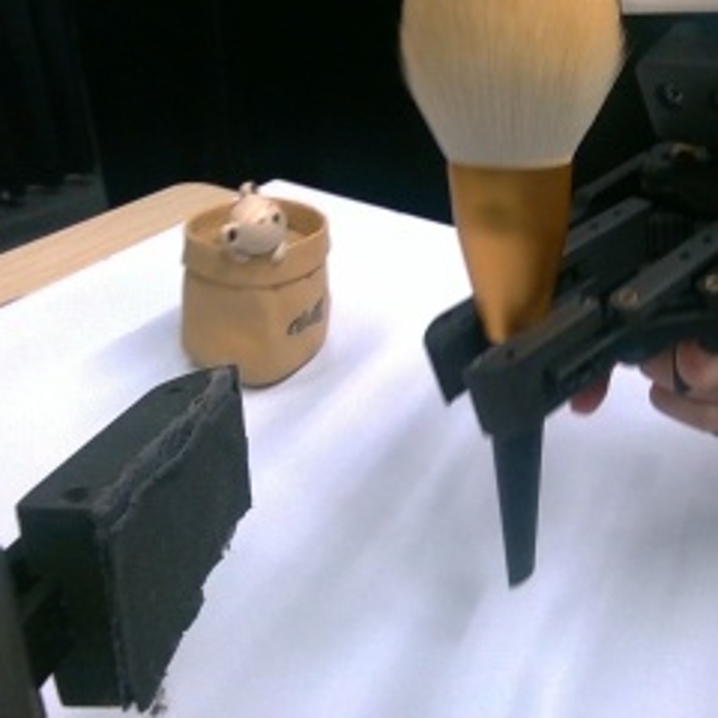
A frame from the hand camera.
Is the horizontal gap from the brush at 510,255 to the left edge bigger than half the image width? yes
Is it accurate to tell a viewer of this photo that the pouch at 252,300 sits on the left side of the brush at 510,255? yes
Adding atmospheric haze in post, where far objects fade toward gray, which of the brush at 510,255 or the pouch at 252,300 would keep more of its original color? the brush
